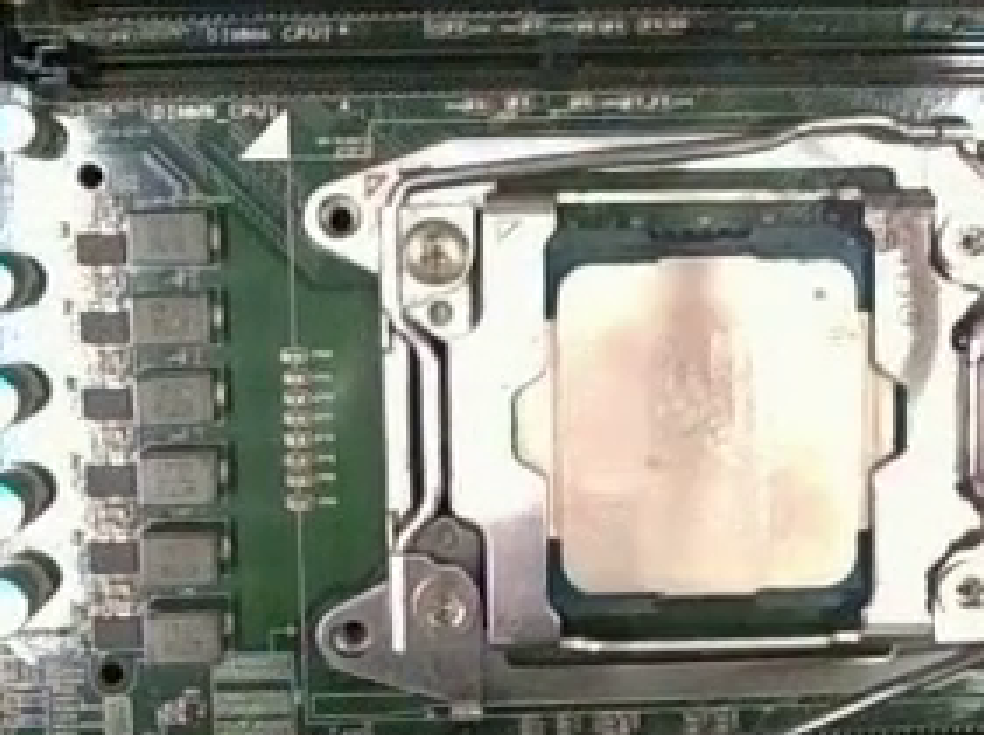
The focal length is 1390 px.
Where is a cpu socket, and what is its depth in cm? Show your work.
Position in the image: (709, 369)
Opposite edges: (687, 136), (706, 699)
Size in pixels = √((706 − 687)² + (699 − 136)²) = 563 px
Actual size ≈ 7.6 cm
Distance = focal length × actual size ÷ size in pixels = 1390 × 7.6 ÷ 563 = 18.8 cm
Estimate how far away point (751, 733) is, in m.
0.19
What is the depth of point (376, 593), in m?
0.19
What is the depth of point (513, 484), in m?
0.18
